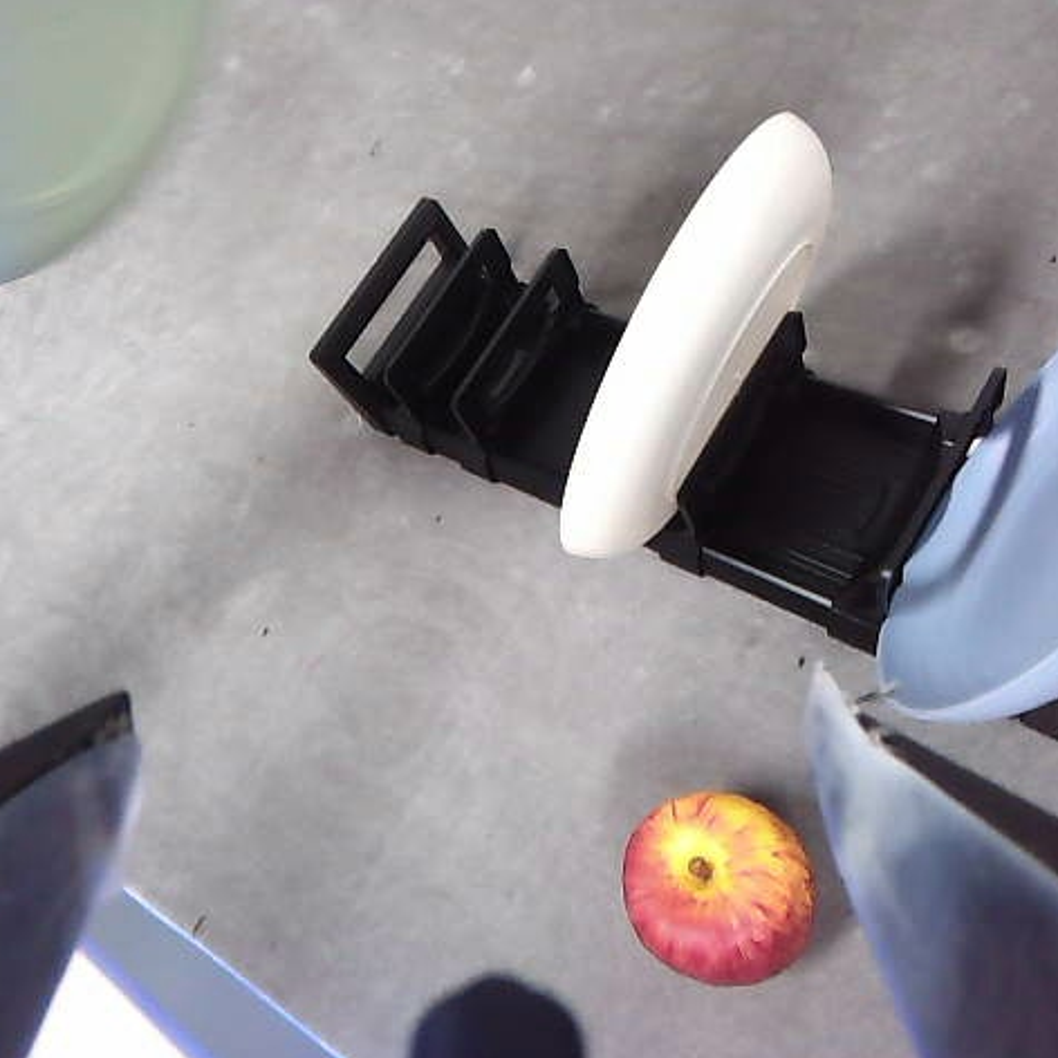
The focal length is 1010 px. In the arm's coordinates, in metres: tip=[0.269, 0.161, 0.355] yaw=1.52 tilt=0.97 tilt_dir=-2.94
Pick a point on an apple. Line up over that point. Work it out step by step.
Apple: at (716, 891)
Spot straight below the gripper: (771, 1014)
Offset right in the image ≈ -0.008 m
Offset up in the image ≈ 0.035 m
Image right, in the arm's axes = (cos(yaw), sin(yaw)) = (cos(1.52), sin(1.52)) = (0.051, 0.999)
Image up, in the arm's axes = (-sin(yaw), cos(yaw)) = (-0.999, 0.051)
Move = offset right * image right + offset up * image up = -0.008 * (0.051, 0.999) + 0.035 * (-0.999, 0.051) = (-0.035, -0.006) m
Target = tip + move = (0.269, 0.161) + (-0.035, -0.006) = (0.234, 0.155) m
Length of the move = sqrt((-0.035)^2 + (-0.006)^2) = 0.036 m
Lined up to begin with (within 0.02 m)? 0.036 >= 0.02, so no
